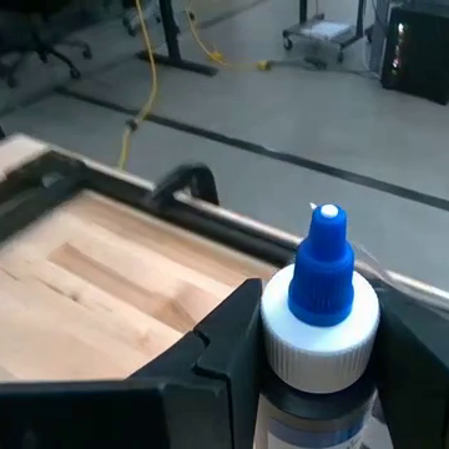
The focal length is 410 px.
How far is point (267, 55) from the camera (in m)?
3.13
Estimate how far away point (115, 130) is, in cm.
235.6
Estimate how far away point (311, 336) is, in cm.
8.2
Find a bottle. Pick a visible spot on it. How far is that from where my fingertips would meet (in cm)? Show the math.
Where the fingertips would meet: at (318, 294), depth: about 10.9 cm
Bottle: at (319, 306), depth: about 8.2 cm
Ahead = object depth - fingertip depth = 8.2 - 10.9 = -2.7 cm
Right of the fingertips: about -0.2 cm
Down from the fingertips: about -0.2 cm
Straight-line distance = sqrt(ahead^2 + right^2 + down^2) = sqrt((-2.7)^2 + (-0.2)^2 + (-0.2)^2) = 2.7 cm
